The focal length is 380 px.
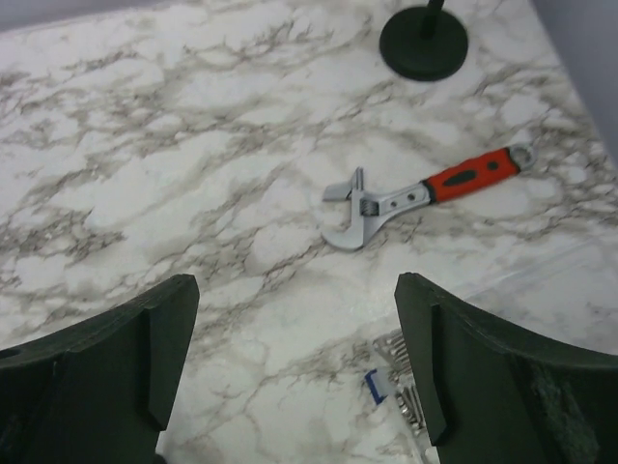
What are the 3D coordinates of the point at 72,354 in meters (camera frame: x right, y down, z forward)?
(-0.047, 0.024, 0.074)

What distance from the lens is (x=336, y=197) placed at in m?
0.42

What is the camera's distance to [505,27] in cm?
48.7

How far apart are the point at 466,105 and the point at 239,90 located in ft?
0.92

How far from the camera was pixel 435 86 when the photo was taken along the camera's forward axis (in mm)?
465

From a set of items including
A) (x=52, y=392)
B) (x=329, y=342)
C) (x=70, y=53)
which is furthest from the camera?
(x=70, y=53)

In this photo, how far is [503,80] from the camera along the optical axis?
464 millimetres

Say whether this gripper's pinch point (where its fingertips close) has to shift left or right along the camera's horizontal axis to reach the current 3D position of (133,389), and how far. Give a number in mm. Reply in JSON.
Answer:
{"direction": "left", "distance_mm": 39}

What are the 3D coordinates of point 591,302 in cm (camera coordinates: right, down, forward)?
(28.7, 7.0, 38.4)

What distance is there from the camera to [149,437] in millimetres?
105

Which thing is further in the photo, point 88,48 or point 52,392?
point 88,48

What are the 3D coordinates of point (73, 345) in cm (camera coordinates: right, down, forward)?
(-5.0, 2.3, 7.9)

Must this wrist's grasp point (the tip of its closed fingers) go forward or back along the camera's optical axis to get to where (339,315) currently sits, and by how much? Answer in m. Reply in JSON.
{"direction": "forward", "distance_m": 0.241}

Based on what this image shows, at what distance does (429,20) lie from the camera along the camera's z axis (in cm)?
44.3

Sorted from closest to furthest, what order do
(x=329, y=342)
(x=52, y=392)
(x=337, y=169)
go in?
(x=52, y=392) → (x=329, y=342) → (x=337, y=169)

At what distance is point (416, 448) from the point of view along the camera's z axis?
35.2cm

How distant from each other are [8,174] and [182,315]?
1.523 ft

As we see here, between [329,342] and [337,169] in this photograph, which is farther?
[337,169]

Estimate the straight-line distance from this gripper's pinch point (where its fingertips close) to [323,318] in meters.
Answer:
0.25

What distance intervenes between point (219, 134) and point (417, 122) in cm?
23.8

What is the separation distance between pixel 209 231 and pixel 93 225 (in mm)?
135

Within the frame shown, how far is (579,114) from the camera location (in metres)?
0.45

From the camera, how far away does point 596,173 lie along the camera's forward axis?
42.4 centimetres

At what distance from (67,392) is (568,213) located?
0.48 m

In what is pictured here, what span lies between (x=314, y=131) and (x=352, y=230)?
13.5 cm

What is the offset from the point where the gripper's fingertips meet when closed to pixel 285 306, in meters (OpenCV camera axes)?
(-0.021, 0.056, 0.245)
